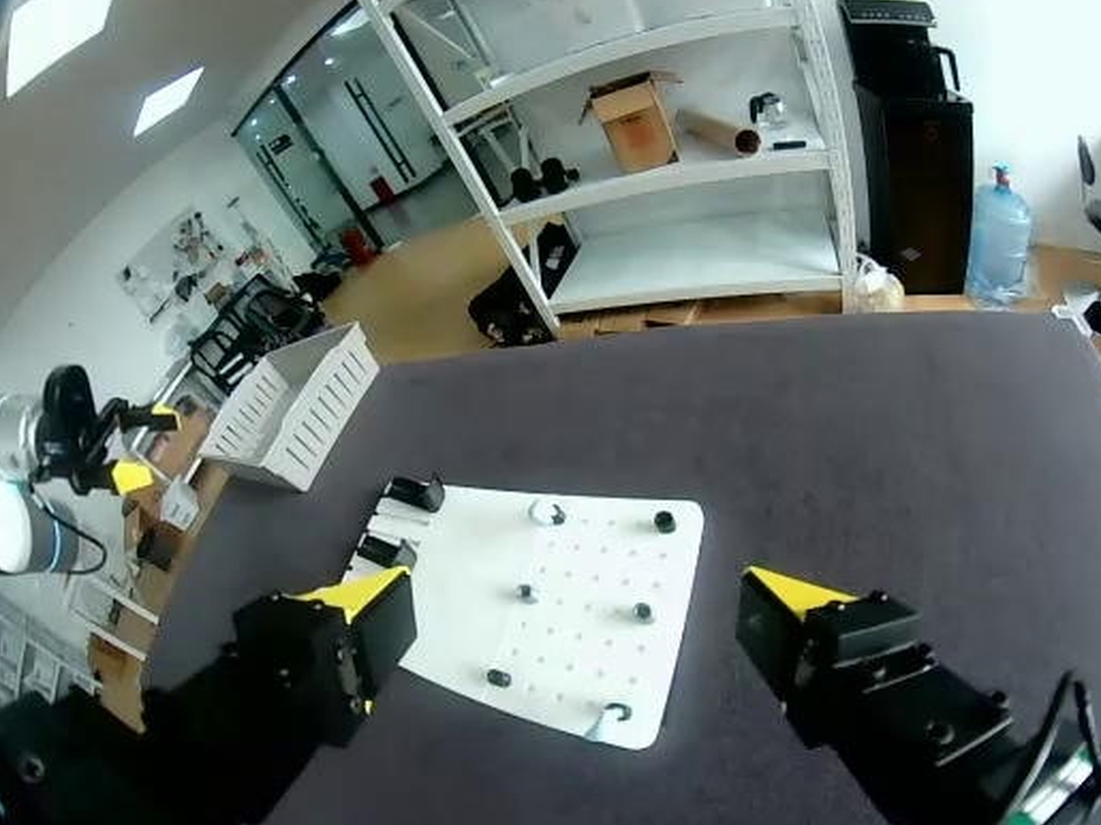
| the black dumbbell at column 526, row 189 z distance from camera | 1387 mm. |
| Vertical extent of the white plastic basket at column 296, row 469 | 78 mm. |
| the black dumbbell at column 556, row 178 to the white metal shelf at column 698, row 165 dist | 475 mm. |
